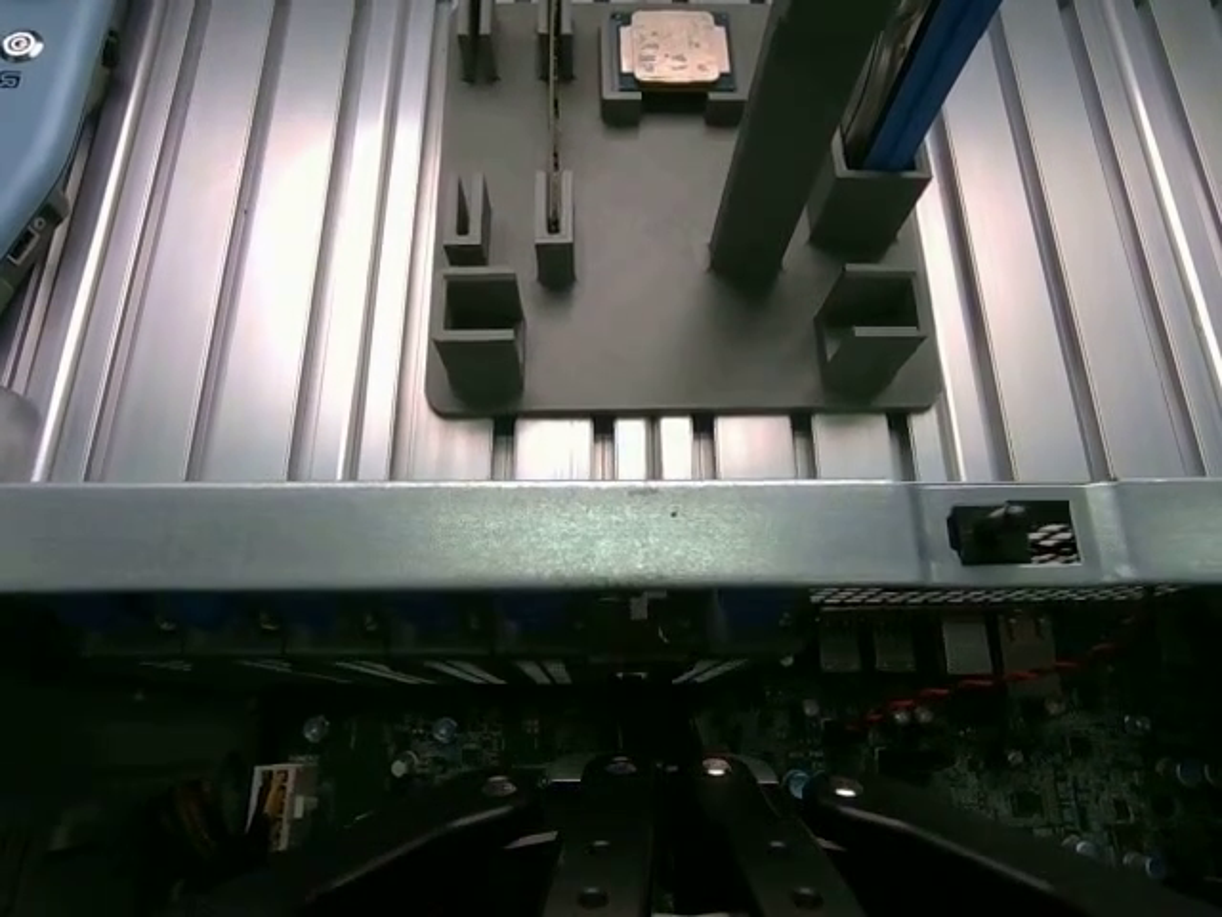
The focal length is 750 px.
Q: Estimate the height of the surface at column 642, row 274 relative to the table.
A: It's 0 millimeters up.
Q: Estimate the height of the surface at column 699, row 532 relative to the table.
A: Its height is 168 millimeters.
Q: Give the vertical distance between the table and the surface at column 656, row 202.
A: Its height is 0 millimeters.
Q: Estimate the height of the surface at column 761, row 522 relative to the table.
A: It's 168 millimeters up.
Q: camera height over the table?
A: The camera is at 277 millimeters.
